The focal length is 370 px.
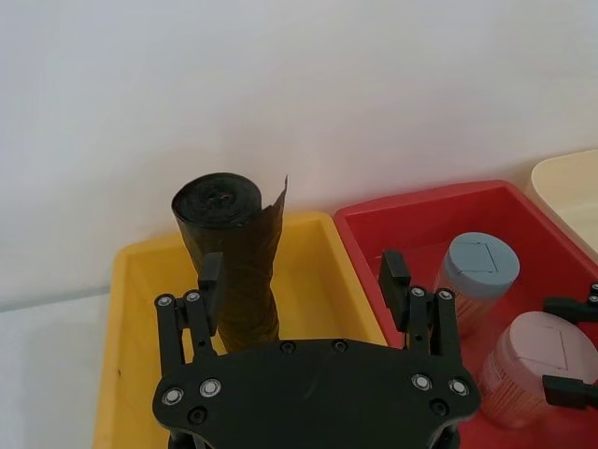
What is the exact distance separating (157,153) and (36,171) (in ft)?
0.31

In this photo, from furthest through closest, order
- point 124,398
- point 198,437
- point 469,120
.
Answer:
point 469,120 > point 124,398 > point 198,437

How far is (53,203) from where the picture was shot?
1.037 ft

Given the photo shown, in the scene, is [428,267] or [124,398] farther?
[428,267]

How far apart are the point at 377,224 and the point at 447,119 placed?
0.408 feet

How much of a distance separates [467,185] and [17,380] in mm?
484

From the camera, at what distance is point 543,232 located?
36.9 centimetres

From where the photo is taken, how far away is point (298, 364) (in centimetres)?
11.0

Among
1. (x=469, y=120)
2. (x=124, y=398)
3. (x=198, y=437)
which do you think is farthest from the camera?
(x=469, y=120)

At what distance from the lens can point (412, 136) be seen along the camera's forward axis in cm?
36.3

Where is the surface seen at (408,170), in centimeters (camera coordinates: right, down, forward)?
(11.8, -5.9, 39.2)

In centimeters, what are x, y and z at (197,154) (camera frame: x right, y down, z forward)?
(-8.7, -6.1, 31.8)

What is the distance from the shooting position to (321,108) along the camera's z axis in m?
0.32

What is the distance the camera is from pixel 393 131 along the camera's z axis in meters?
0.35

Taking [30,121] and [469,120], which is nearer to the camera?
[30,121]

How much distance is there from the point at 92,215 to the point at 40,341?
0.454ft

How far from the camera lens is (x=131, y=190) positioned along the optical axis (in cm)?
32.6

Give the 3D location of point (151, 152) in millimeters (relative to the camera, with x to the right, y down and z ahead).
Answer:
(-122, -61, 306)

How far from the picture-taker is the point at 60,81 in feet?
0.82

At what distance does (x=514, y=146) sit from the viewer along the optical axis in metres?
0.41

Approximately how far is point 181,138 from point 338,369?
9.86 inches

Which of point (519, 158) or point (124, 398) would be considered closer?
point (124, 398)

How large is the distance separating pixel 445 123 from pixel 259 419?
0.34 meters
